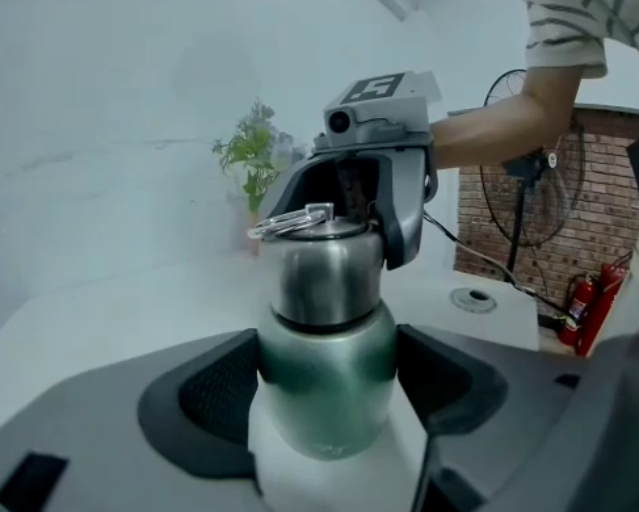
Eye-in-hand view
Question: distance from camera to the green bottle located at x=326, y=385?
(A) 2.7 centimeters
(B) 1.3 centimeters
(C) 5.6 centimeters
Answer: C

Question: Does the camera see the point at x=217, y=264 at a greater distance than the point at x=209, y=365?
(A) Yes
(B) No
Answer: A

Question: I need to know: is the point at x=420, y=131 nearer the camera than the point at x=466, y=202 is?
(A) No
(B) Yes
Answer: B

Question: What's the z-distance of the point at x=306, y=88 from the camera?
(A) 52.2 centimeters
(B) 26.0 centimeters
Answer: A

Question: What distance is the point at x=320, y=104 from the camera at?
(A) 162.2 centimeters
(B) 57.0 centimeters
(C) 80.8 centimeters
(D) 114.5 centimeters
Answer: B

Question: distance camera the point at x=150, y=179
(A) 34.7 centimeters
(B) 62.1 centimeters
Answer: A

